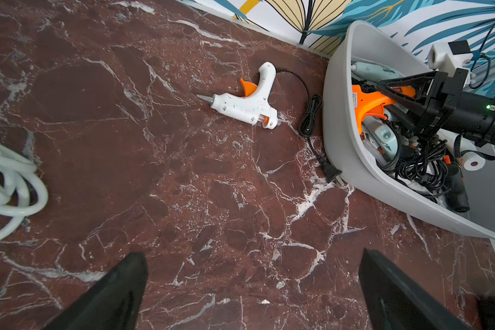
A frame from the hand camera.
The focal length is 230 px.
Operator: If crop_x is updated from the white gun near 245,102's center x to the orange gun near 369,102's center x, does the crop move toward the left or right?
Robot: Right.
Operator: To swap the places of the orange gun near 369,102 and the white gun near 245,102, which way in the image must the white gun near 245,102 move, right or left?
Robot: Right.
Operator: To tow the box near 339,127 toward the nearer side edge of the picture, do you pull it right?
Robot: Yes.
